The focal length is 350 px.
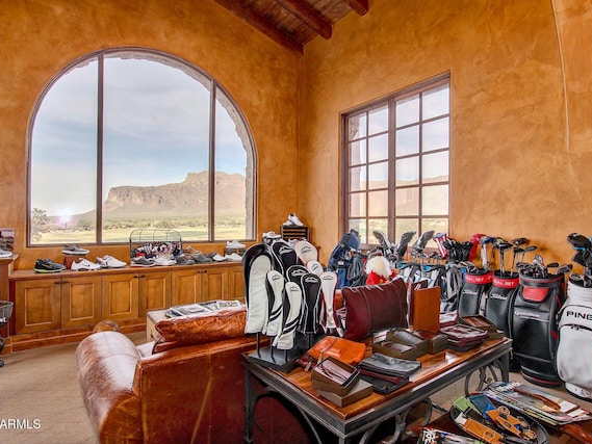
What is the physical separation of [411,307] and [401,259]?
2.20m

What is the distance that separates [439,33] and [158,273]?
15.1 ft

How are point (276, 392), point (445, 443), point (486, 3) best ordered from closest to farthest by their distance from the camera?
1. point (445, 443)
2. point (276, 392)
3. point (486, 3)

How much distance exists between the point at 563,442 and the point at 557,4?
3167mm

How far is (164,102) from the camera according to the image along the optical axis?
18.1 feet

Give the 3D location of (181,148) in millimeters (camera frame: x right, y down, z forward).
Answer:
(-1811, -1169, 5621)

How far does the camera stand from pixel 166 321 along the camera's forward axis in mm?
1793

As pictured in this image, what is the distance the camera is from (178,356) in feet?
5.51

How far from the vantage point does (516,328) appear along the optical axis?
3039 mm

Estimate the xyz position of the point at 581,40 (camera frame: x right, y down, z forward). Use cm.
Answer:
(232, -148, 286)

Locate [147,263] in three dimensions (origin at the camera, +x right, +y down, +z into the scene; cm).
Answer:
(-196, 55, 468)

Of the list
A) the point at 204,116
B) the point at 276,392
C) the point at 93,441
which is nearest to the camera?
the point at 276,392

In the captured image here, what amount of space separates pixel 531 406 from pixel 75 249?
15.9ft

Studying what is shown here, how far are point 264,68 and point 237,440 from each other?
5.87 meters

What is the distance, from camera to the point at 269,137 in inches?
248

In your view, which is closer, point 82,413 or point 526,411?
point 526,411

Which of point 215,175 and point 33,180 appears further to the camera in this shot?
point 215,175

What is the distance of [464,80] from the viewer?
13.2ft

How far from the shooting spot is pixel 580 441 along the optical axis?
1.42 m

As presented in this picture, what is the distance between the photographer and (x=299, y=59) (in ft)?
21.9

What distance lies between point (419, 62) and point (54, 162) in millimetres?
4901

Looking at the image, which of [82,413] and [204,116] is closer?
[82,413]

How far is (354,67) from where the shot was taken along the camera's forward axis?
5.47 meters
